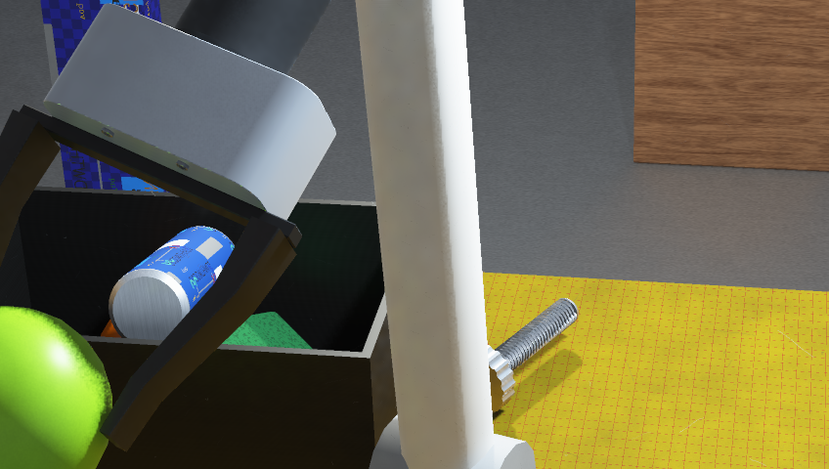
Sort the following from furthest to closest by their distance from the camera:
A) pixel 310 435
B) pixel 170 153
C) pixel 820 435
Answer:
pixel 820 435
pixel 310 435
pixel 170 153

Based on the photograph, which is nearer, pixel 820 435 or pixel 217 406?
pixel 217 406

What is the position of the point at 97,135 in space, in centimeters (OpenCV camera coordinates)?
(-12.1, -3.8, 77.6)

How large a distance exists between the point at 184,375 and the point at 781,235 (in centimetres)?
276.7

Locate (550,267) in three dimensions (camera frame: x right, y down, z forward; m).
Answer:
(0.225, 0.054, 3.358)

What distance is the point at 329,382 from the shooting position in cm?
122.7

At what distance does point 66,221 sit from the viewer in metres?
1.436

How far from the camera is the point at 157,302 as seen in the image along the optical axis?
4.173ft

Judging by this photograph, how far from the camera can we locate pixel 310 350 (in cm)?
122.4

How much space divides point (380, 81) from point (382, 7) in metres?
0.041

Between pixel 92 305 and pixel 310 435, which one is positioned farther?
pixel 92 305

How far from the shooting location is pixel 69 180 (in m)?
2.991

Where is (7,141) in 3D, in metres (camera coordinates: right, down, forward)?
(-0.155, -0.036, 0.775)

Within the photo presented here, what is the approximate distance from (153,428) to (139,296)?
8.3 cm

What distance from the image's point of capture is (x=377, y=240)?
4.591 ft

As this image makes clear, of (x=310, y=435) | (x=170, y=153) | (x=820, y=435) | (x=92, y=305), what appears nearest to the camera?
(x=170, y=153)

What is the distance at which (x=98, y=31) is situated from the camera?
772 millimetres

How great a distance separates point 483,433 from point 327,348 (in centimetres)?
36.8

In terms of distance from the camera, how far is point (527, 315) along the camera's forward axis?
58.50 inches

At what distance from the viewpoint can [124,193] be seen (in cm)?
141.8

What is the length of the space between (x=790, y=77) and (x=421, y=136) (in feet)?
8.710

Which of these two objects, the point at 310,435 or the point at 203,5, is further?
the point at 310,435

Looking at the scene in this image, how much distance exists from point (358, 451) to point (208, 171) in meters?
0.531
